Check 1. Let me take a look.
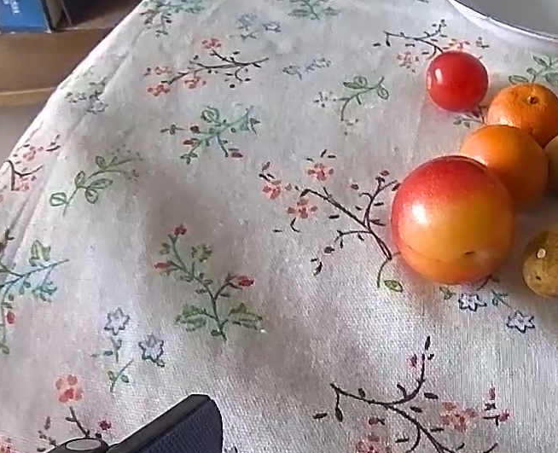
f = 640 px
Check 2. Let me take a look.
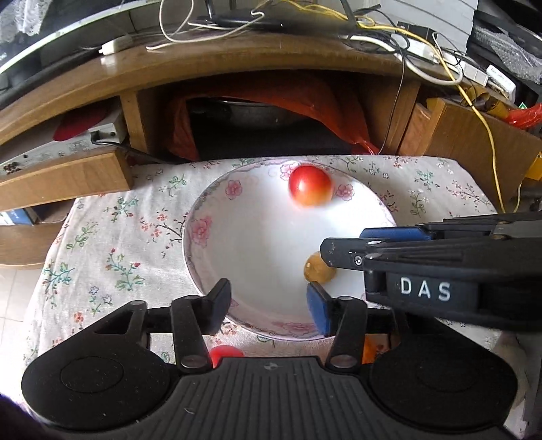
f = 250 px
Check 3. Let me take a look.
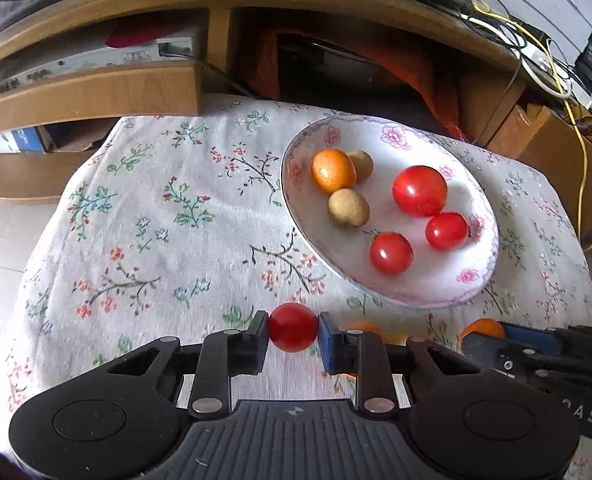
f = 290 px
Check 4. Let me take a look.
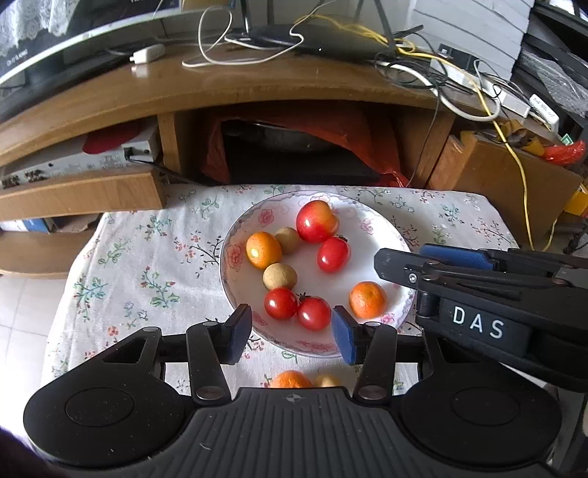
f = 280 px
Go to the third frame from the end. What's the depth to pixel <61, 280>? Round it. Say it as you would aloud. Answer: eighteen centimetres
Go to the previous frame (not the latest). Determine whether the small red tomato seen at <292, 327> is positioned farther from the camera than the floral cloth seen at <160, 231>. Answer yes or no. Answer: no
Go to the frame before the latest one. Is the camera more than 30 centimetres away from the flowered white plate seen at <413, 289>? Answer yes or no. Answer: no
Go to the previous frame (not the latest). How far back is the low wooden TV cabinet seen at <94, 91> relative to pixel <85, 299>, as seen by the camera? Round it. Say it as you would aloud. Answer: seven centimetres
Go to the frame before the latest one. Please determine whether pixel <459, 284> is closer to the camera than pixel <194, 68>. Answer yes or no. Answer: yes
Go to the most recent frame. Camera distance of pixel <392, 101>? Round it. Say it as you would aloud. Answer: twenty-nine centimetres
